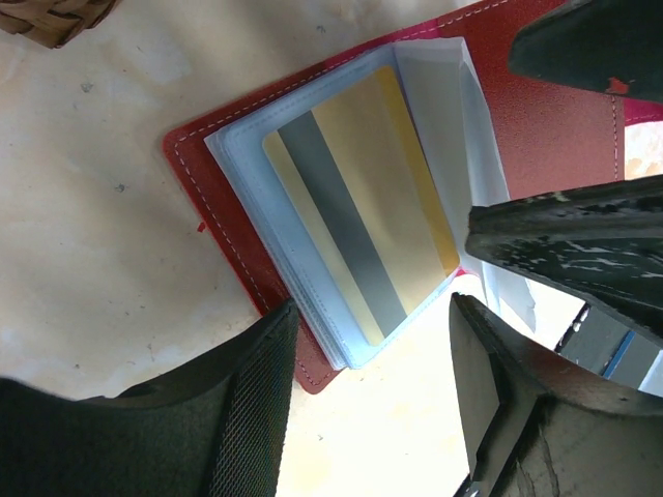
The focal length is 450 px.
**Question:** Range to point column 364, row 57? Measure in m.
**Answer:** roughly 0.150 meters

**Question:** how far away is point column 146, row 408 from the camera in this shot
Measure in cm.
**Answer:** roughly 5.6 centimeters

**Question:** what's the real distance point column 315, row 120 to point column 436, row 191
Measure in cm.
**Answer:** roughly 5.9 centimeters

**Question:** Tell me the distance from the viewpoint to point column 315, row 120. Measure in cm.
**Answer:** roughly 13.9 centimeters

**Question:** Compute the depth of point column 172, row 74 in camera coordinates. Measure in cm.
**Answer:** roughly 12.8 centimeters

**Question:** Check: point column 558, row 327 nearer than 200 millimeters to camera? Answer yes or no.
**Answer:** no

